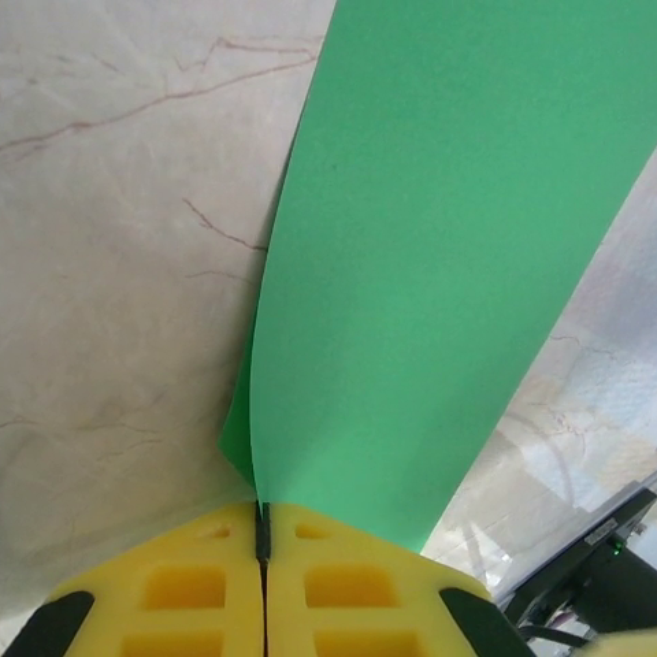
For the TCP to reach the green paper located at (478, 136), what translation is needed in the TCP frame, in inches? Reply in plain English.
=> To bring the fingertips to the green paper located at (478, 136), the gripper must move 1.4 inches right, 2.5 inches up and 1.0 inches forward.
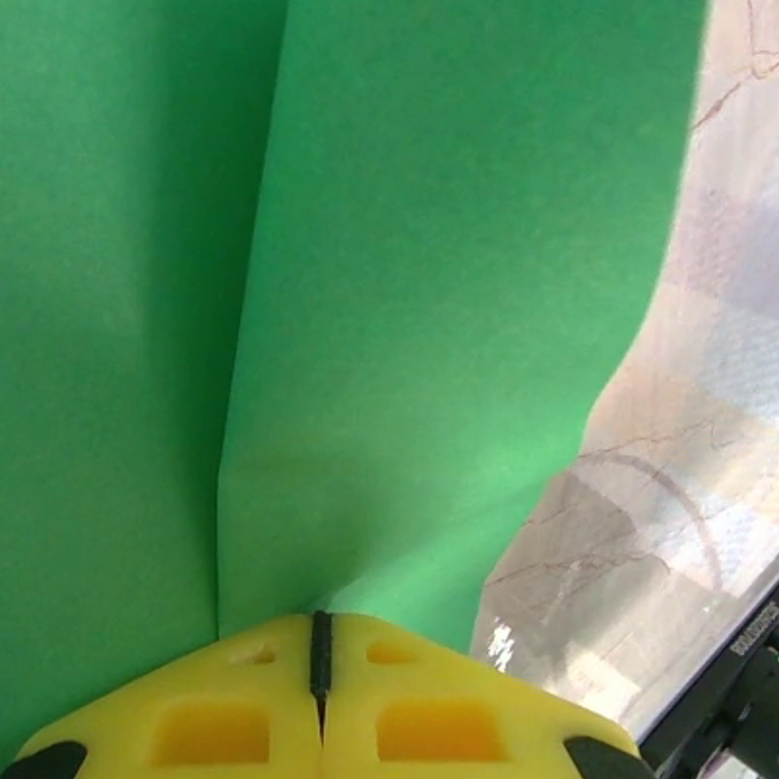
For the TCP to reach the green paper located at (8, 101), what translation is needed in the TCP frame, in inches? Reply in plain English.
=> To bring the fingertips to the green paper located at (8, 101), the gripper must move 0.8 inches left, 2.6 inches up and 0.8 inches back.
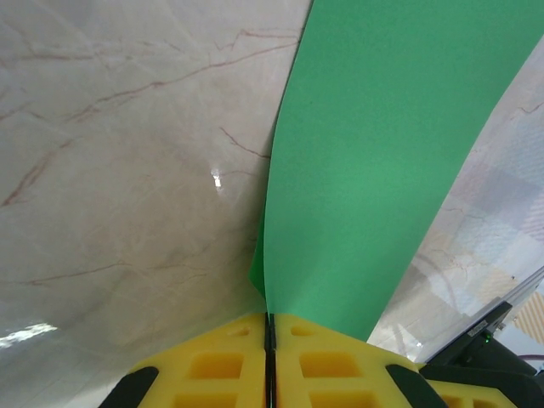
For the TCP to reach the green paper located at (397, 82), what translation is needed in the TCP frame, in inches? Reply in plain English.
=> To bring the fingertips to the green paper located at (397, 82), the gripper must move 1.3 inches right, 2.5 inches up and 0.9 inches forward.
